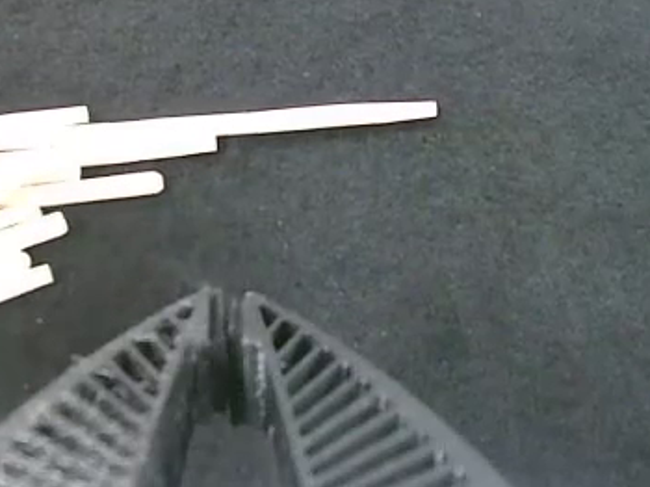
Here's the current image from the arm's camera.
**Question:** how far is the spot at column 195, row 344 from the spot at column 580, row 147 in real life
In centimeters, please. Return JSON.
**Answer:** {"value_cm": 12.6}

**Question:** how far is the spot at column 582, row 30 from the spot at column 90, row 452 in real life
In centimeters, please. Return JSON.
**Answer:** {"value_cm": 17.8}

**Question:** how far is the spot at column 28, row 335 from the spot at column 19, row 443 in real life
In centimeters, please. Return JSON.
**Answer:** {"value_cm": 9.8}

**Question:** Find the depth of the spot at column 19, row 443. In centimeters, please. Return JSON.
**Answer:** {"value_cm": 9.6}

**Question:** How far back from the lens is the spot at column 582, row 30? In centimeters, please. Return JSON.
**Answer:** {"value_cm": 22.5}

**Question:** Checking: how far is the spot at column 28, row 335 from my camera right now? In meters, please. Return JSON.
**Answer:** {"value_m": 0.188}

